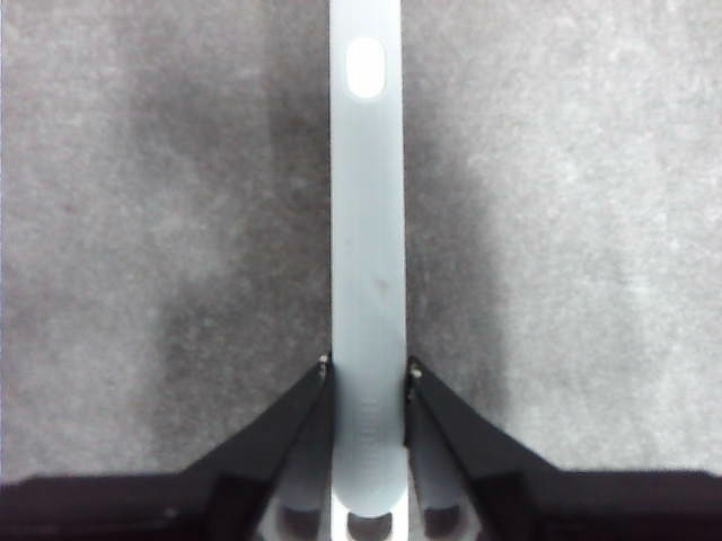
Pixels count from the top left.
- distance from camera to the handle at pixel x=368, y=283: 11.7 centimetres.
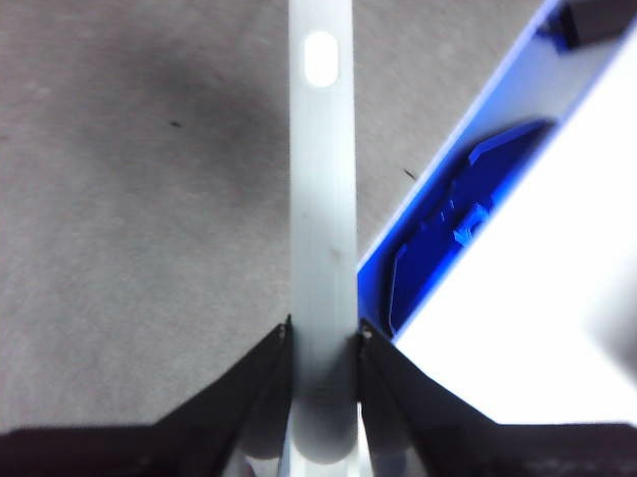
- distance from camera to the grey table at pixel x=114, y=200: 31.2 centimetres.
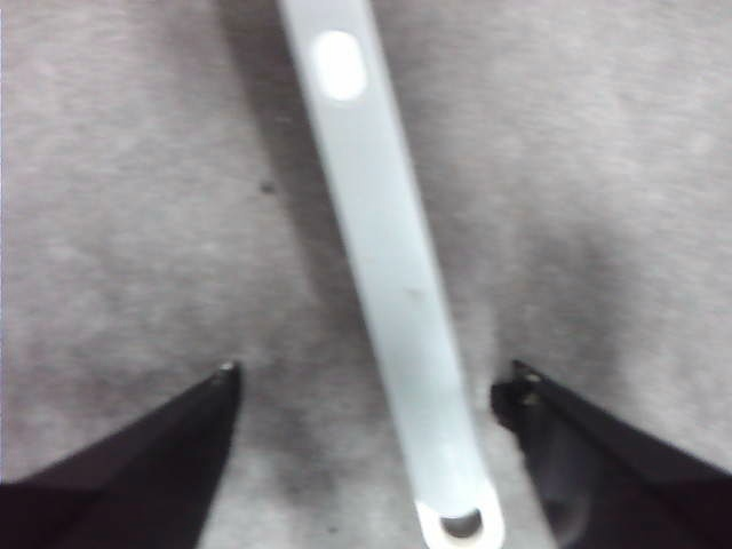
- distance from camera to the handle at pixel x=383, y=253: 12.4 centimetres.
